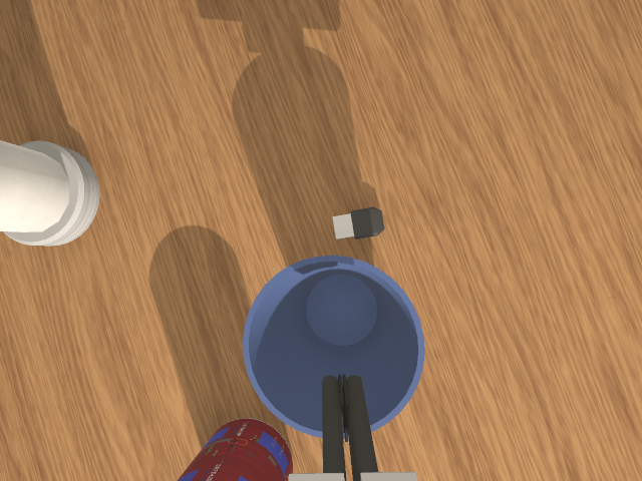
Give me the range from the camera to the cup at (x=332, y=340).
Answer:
Approximately 27.3 centimeters.
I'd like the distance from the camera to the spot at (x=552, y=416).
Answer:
Approximately 25.8 centimeters.
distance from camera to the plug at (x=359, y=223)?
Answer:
Approximately 26.2 centimeters.
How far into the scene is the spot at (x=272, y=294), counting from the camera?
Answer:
Approximately 18.4 centimeters.
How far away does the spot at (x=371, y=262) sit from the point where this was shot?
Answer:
Approximately 27.6 centimeters.
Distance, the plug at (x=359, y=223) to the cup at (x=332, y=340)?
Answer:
Approximately 9.6 centimeters.
